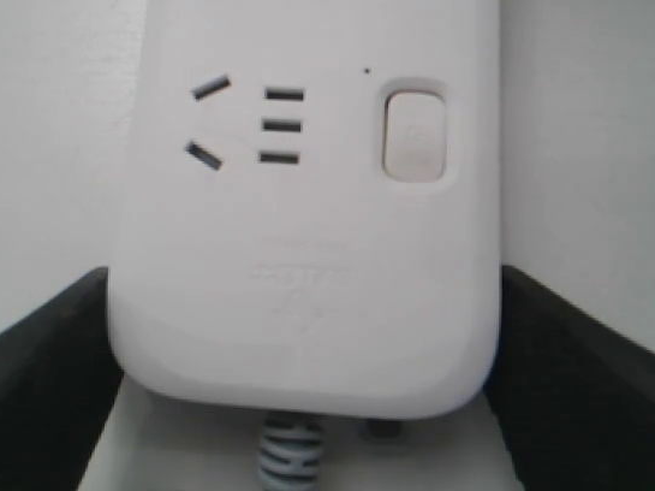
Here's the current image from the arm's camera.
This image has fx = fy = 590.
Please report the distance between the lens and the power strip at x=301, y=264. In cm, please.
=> About 10.3 centimetres from the camera.
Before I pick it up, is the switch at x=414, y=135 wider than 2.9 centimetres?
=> no
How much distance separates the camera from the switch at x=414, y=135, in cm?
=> About 11.0 centimetres from the camera.
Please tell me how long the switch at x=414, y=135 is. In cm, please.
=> I'd say 1.7 centimetres.
